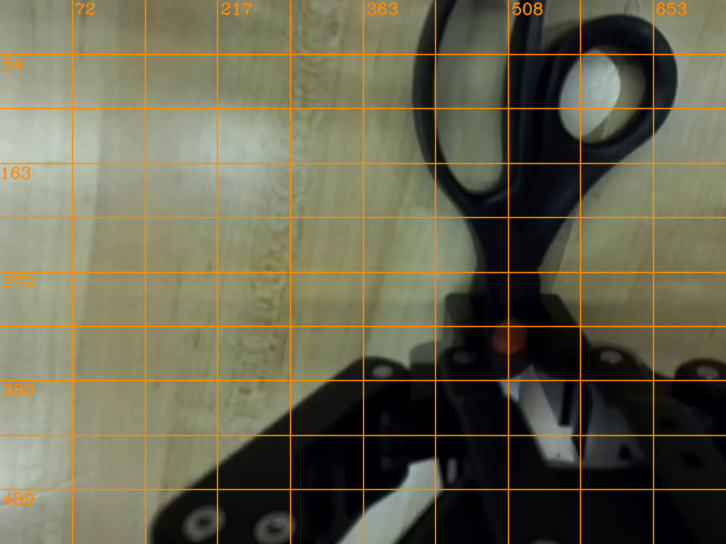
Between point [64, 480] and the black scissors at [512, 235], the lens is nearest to the black scissors at [512, 235].
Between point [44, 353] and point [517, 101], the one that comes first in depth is point [517, 101].
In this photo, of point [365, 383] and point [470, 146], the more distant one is point [470, 146].
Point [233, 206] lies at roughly 16 centimeters from the camera.
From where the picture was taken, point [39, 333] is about 16 centimeters away.
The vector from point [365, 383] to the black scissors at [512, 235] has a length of 6 centimeters.
